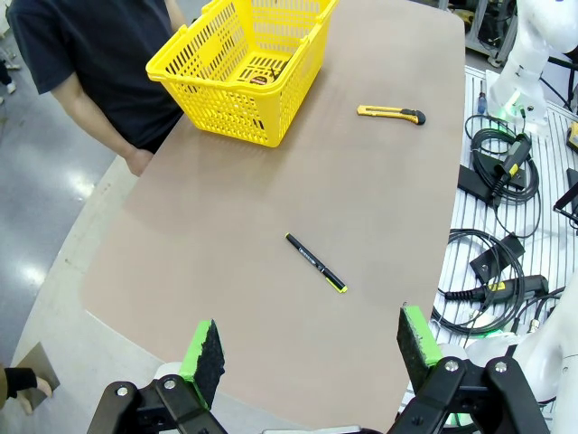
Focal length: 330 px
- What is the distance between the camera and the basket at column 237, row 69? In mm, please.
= 722
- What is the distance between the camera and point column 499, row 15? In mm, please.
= 1690
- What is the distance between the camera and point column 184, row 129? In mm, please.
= 665
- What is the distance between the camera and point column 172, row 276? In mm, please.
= 529
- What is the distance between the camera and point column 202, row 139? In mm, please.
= 647
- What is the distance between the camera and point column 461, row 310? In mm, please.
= 590
